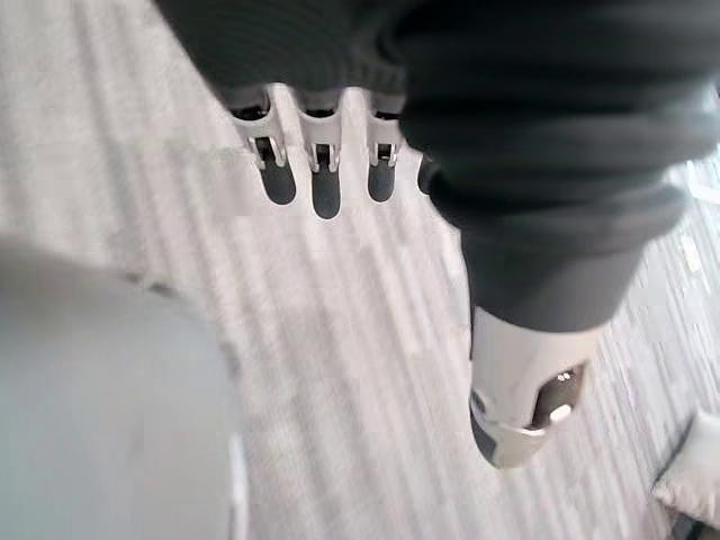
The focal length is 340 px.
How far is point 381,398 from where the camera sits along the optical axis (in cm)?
68.6

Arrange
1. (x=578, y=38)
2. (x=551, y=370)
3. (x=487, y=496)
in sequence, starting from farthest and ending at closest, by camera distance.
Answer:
(x=487, y=496) > (x=551, y=370) > (x=578, y=38)

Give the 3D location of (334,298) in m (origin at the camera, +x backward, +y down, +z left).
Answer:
(-0.671, 0.038, 0.067)

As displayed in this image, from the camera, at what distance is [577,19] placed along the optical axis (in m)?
0.068

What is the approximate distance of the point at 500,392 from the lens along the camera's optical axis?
0.150 m

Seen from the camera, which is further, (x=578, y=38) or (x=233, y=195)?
(x=233, y=195)

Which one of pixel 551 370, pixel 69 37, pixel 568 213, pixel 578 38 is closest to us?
pixel 578 38

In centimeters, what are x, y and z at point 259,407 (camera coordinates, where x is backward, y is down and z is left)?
(-55.6, 21.0, 17.9)

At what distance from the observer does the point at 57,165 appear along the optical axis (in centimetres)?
48.0

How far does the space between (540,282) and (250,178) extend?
23.75 inches

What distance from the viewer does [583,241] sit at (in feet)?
0.319

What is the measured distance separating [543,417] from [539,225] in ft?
0.321

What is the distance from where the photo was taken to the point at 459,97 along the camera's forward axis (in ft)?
0.290

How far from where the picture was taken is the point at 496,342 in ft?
0.443

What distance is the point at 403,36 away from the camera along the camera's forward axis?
8.5 cm

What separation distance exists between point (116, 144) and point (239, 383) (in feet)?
1.355

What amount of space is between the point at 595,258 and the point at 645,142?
0.114 ft

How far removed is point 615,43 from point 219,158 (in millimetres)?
632

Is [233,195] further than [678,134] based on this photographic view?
Yes

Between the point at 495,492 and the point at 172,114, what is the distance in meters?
1.019

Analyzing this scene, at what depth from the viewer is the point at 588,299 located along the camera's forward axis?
0.369 ft

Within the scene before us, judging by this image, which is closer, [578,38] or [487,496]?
[578,38]

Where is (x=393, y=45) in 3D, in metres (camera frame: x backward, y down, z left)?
(-0.087, -0.060, -0.006)
